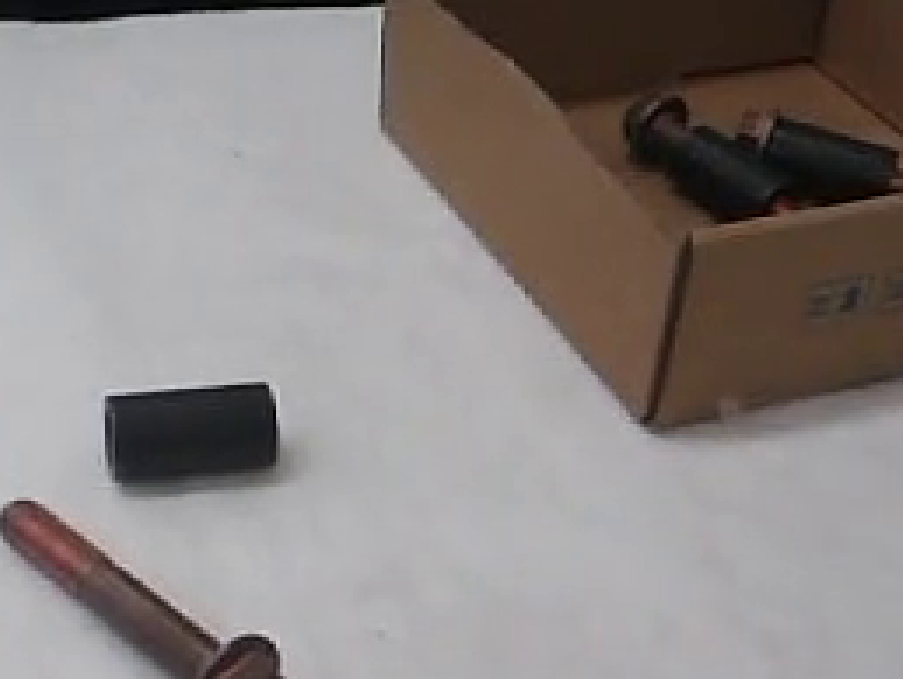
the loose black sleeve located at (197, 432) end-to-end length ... 1.3 inches
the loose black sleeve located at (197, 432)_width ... 0.7 inches
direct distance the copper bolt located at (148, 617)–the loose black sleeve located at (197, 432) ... 2.0 inches
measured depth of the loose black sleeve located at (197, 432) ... 13.5 inches
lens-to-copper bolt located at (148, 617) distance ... 11.9 inches
